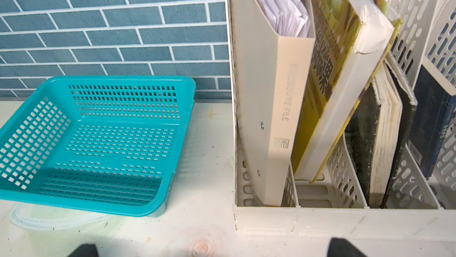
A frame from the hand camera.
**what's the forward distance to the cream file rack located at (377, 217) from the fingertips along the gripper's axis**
15.2 cm

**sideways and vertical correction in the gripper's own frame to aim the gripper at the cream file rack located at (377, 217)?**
21.5 cm to the right / 15.4 cm down

